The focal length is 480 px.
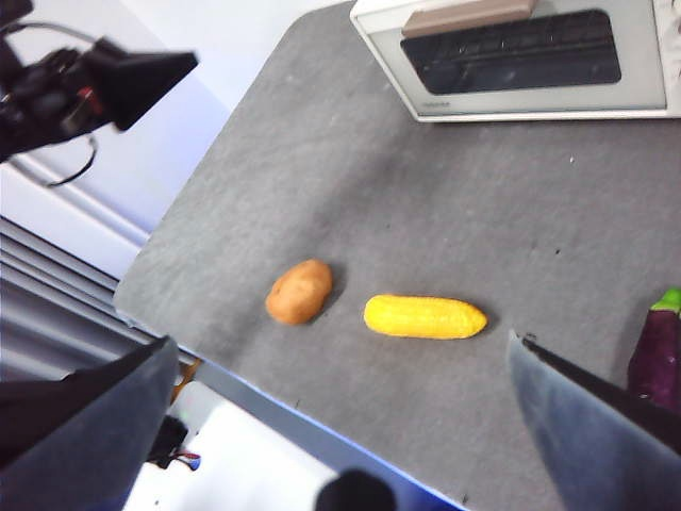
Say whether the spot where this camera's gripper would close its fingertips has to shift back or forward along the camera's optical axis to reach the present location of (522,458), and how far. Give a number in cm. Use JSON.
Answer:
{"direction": "forward", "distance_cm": 26.7}

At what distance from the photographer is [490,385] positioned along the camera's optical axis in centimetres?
44.5

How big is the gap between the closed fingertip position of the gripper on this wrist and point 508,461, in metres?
0.338

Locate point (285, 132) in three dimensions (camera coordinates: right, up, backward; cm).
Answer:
(-11.5, 22.0, -87.0)

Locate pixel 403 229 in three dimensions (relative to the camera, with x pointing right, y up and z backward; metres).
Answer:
(0.068, 0.031, -0.598)

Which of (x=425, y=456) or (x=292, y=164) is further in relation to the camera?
(x=292, y=164)

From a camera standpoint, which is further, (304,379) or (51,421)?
(304,379)

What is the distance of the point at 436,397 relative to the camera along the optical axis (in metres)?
0.467

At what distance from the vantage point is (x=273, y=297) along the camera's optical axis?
23.19 inches

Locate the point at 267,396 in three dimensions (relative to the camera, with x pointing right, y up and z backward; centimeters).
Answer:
(-9.9, -17.3, -58.3)

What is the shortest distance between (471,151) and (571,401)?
1.753 feet

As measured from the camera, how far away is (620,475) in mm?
89

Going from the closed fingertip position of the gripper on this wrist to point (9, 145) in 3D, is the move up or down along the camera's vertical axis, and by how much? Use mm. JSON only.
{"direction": "up", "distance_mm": 114}

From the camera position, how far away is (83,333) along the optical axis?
5.174 feet

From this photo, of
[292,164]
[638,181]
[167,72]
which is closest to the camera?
[167,72]

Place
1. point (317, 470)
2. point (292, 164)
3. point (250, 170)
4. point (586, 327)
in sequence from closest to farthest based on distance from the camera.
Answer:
1. point (586, 327)
2. point (317, 470)
3. point (292, 164)
4. point (250, 170)

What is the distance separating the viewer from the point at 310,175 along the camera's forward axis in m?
0.764

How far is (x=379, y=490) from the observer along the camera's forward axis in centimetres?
45.8

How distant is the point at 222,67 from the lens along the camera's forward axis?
57.27 inches

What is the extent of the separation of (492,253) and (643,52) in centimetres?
22.3

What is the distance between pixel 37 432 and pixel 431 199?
550mm

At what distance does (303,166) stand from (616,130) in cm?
45.2

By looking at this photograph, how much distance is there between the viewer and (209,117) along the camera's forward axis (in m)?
1.645

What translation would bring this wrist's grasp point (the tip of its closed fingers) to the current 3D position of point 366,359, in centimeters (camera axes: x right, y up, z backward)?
(1.9, -9.1, -39.9)

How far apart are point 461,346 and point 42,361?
1.499 metres

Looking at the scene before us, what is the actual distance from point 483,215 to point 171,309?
0.521m
